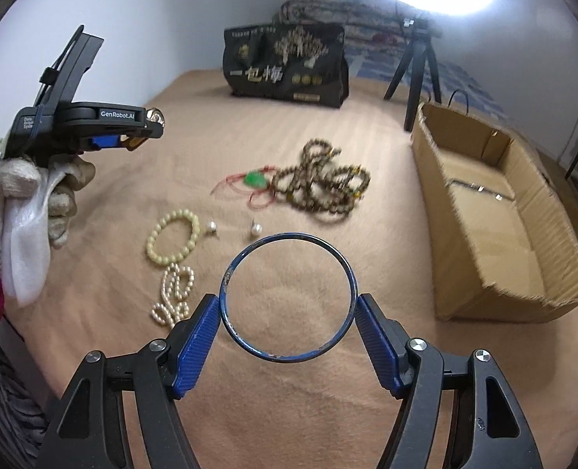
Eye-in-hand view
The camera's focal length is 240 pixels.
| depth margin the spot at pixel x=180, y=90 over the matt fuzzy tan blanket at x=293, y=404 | 36 cm |
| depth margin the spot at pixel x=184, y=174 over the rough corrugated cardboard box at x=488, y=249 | 9 cm |
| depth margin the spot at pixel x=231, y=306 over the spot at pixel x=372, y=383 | 4 cm |
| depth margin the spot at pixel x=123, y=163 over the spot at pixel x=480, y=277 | 21 cm |
